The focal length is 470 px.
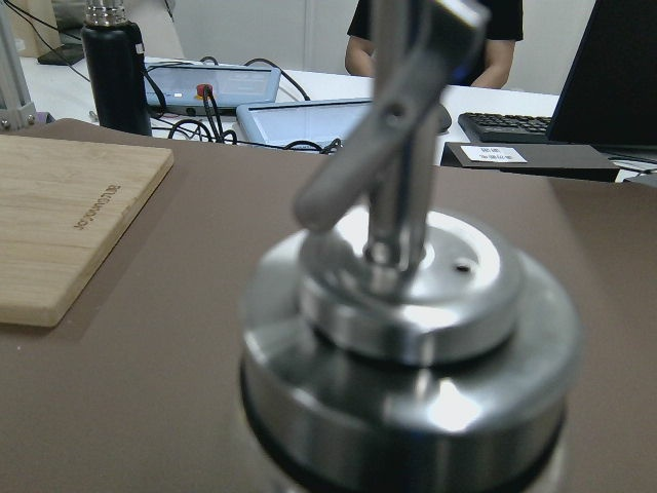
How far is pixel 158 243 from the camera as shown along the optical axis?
375 millimetres

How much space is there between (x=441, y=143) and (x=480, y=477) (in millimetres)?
757

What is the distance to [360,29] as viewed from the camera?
59.03 inches

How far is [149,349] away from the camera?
0.948 ft

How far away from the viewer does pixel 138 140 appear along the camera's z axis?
0.525m

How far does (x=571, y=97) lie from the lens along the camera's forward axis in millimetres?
515

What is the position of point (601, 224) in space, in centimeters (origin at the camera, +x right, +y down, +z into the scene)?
(26.0, -1.9, 45.1)

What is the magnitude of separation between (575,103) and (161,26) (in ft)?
3.913

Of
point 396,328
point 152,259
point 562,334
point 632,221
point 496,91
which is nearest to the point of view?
point 396,328

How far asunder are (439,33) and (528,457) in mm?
137

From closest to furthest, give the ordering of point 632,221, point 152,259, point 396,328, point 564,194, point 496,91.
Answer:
point 396,328 < point 152,259 < point 632,221 < point 564,194 < point 496,91

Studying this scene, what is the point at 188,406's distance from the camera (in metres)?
0.259

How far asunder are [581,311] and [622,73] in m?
0.308

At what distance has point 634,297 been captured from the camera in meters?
0.366

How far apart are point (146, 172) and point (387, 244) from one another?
34.4 centimetres

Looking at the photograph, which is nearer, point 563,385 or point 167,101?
point 563,385

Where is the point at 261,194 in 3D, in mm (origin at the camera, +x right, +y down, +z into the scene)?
(-64, -48, 448)

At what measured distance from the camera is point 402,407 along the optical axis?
14.0 centimetres

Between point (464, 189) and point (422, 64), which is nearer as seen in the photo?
point (422, 64)

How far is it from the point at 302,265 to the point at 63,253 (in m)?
0.244

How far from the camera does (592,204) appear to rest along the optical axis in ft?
1.579

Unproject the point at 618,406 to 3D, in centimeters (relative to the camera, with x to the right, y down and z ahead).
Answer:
(17.3, 9.6, 28.1)

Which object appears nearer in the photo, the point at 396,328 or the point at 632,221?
the point at 396,328
